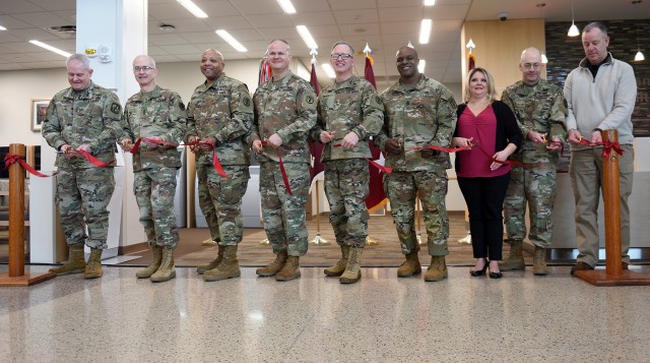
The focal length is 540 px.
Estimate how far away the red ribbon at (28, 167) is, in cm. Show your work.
Edge pixels: (4, 162), (49, 175)
Physical size ≈ 35.9 cm
Size in the image = √((49 - 4)² + (175 - 162)²) = 47 px
Depth = focal length × physical size / size in the image = 540 × 35.9 / 47 = 412.5 cm
